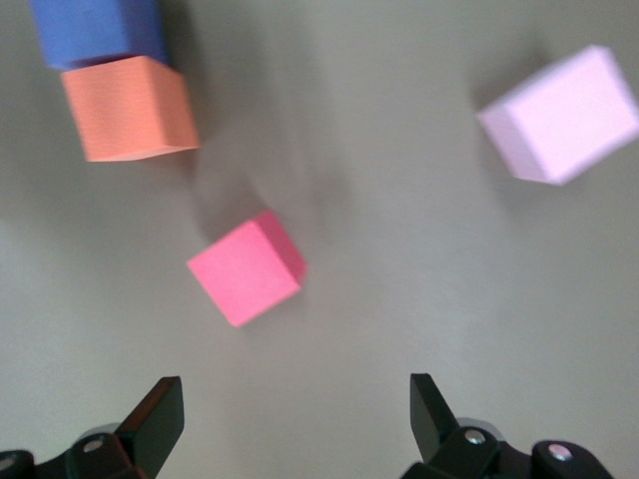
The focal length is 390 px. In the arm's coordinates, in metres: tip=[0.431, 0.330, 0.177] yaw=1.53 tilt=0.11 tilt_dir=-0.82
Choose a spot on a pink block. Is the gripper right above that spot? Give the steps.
Pink block: at (254, 268)
Going straight down, the gripper lands at: (323, 270)
Gap right in the image: about -0.045 m
Gap up in the image: about 0.018 m
Image right, in the arm's axes = (cos(yaw), sin(yaw)) = (cos(1.53), sin(1.53)) = (0.041, 0.999)
Image up, in the arm's axes = (-sin(yaw), cos(yaw)) = (-0.999, 0.041)
Move = gap right * image right + gap up * image up = -0.045 * (0.041, 0.999) + 0.018 * (-0.999, 0.041) = (-0.020, -0.044) m
Target = tip + move = (0.431, 0.330) + (-0.020, -0.044) = (0.411, 0.286) m
Distance to move = sqrt((-0.020)^2 + (-0.044)^2) = 0.048 m
Lined up (within 0.02 m)? 0.048 >= 0.02, so no
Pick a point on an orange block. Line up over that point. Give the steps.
Orange block: at (130, 104)
Going straight down, the gripper lands at: (323, 270)
Gap right in the image: about -0.122 m
Gap up in the image: about 0.132 m
Image right, in the arm's axes = (cos(yaw), sin(yaw)) = (cos(1.53), sin(1.53)) = (0.041, 0.999)
Image up, in the arm's axes = (-sin(yaw), cos(yaw)) = (-0.999, 0.041)
Move = gap right * image right + gap up * image up = -0.122 * (0.041, 0.999) + 0.132 * (-0.999, 0.041) = (-0.137, -0.116) m
Target = tip + move = (0.431, 0.330) + (-0.137, -0.116) = (0.294, 0.214) m
Distance to move = sqrt((-0.137)^2 + (-0.116)^2) = 0.180 m
Lined up before moving (within 0.02 m)? 0.180 >= 0.02, so no
